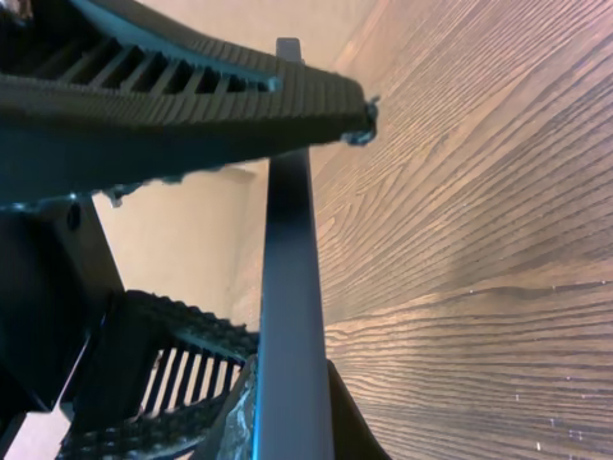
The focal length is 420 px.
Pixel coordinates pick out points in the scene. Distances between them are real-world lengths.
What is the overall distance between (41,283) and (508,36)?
0.294 meters

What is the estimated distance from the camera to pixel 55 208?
0.115 metres

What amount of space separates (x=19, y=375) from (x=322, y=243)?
1.283 ft

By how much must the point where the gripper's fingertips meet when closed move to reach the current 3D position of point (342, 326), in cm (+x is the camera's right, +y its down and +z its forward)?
(3.6, 5.8, 30.2)

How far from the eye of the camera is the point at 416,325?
0.295 meters

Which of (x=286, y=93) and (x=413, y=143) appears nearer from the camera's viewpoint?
(x=286, y=93)

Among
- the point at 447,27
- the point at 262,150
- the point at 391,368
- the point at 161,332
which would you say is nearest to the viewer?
the point at 262,150

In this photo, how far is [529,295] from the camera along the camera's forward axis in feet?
0.708

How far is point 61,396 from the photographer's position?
0.128 meters

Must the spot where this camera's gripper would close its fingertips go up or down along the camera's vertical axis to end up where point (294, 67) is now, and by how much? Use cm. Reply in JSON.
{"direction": "up", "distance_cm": 6.3}

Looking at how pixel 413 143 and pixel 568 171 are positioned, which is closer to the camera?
pixel 568 171

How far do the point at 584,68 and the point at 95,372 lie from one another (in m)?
0.261

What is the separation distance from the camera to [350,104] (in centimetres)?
6.8

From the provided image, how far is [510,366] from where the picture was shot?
0.712ft

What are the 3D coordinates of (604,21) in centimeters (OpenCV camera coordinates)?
(15.0, -10.5, 20.7)

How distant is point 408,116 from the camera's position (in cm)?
36.6

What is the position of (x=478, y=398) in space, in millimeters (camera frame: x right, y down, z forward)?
(96, 94, 232)

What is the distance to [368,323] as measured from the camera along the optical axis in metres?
0.356

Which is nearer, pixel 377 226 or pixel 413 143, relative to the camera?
pixel 413 143

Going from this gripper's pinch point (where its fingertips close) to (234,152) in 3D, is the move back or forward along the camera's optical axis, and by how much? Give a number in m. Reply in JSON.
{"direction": "back", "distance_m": 0.033}

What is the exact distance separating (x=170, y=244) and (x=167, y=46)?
0.831 metres

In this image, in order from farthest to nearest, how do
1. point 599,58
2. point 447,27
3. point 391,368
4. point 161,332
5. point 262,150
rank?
point 447,27, point 391,368, point 599,58, point 161,332, point 262,150

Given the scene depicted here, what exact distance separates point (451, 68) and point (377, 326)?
0.213 metres

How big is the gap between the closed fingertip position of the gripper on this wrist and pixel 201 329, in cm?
6.3

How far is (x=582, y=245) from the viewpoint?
0.639 feet

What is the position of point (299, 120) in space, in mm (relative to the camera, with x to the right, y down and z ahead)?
(-1, -17, 63)

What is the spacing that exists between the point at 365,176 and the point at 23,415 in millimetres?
350
